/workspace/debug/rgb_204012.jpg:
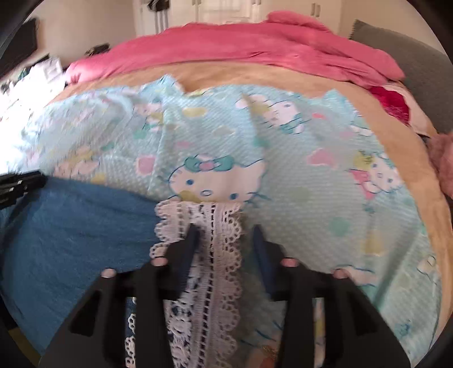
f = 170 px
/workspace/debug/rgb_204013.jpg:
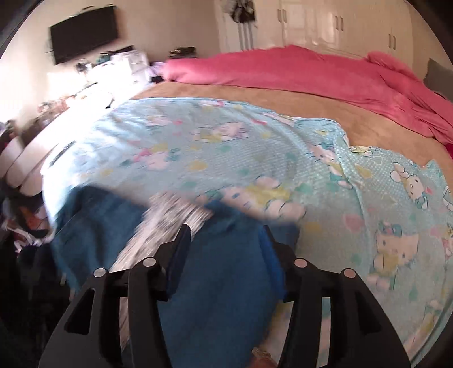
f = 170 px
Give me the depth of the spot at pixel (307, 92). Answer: Around 20.5 inches
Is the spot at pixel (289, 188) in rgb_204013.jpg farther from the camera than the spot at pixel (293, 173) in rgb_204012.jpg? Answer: Yes
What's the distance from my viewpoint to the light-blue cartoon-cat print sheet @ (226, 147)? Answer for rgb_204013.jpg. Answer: Around 12.6 inches
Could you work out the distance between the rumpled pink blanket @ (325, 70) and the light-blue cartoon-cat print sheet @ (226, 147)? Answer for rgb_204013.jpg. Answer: Around 21.9 inches
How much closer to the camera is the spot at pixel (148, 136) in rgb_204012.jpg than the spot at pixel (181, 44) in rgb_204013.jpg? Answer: 65.3 inches
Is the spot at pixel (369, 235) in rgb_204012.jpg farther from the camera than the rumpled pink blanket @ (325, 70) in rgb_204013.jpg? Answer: No
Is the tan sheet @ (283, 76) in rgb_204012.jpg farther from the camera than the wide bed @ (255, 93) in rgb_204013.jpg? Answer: No
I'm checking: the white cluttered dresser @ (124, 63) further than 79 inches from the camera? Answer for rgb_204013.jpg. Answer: No
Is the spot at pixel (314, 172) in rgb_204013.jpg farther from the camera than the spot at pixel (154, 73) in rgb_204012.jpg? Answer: No
